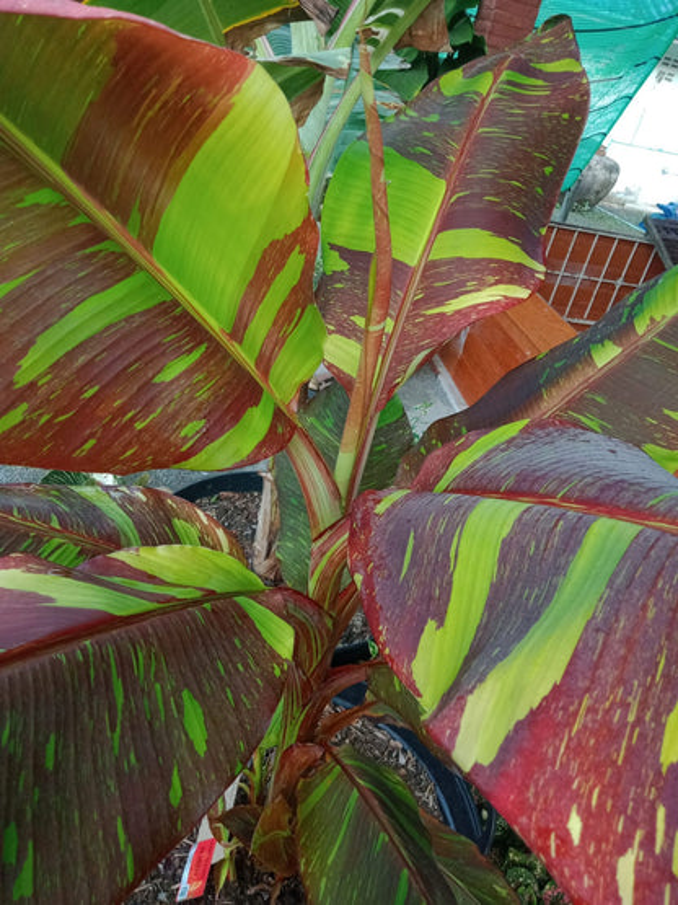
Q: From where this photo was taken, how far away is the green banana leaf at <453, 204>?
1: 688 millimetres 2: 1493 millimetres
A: 1
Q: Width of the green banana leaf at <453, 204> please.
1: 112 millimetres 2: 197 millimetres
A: 2
